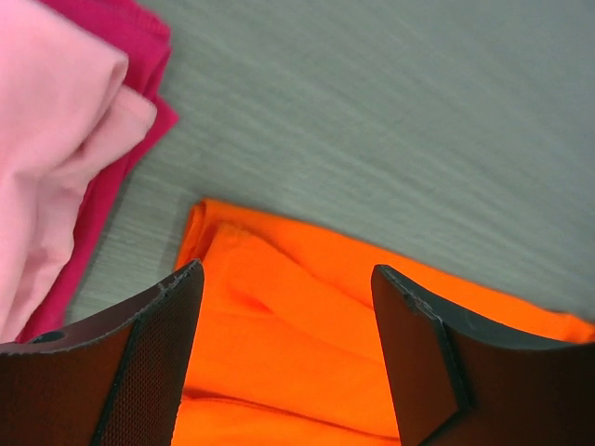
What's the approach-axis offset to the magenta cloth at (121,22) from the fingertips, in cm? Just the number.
10.9

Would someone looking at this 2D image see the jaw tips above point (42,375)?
yes

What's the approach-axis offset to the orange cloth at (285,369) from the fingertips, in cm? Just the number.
0.6

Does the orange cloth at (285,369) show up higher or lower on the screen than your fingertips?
lower

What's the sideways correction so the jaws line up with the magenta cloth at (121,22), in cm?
left: 8.3

